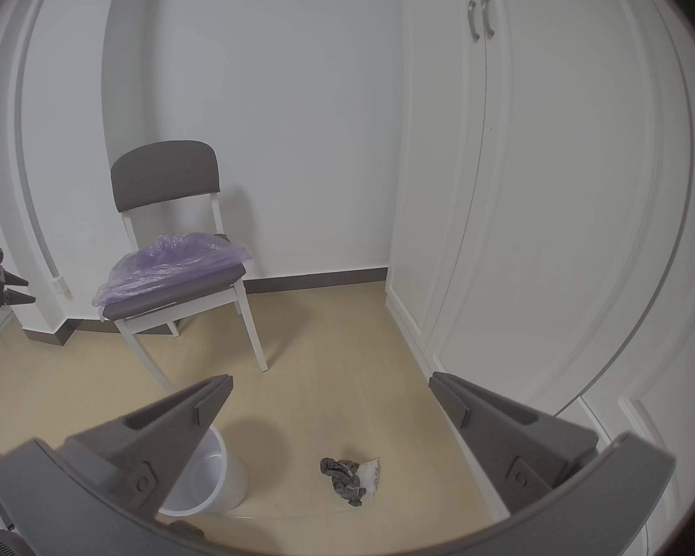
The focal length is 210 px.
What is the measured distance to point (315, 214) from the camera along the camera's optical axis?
0.985 meters

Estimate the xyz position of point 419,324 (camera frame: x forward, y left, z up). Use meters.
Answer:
(0.754, -0.263, -0.168)

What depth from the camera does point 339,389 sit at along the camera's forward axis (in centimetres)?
70.0

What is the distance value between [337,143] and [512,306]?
2.862ft

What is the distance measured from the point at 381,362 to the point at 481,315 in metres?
0.462

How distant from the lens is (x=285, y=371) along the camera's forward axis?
74.0cm

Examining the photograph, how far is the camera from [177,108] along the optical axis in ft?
1.847

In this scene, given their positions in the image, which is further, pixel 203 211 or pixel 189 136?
pixel 203 211

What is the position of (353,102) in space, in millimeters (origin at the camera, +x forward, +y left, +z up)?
(748, -42, 744)

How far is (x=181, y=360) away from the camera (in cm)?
69.9

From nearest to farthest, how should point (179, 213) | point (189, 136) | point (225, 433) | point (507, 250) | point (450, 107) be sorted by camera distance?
point (507, 250)
point (450, 107)
point (225, 433)
point (189, 136)
point (179, 213)

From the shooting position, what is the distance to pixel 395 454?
0.517 m

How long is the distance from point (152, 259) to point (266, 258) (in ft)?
1.993

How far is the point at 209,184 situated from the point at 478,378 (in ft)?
3.344

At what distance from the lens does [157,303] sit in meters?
0.381

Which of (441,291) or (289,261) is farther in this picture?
(289,261)

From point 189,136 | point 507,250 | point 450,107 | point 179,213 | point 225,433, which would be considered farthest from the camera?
point 179,213

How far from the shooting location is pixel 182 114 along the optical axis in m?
0.585

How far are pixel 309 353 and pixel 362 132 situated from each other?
3.164 ft

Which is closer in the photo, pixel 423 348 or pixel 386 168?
pixel 423 348

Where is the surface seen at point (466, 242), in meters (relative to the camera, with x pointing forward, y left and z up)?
(0.489, -0.293, 0.085)

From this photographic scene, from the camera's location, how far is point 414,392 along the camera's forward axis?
69.8 cm

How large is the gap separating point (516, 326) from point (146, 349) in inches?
51.63
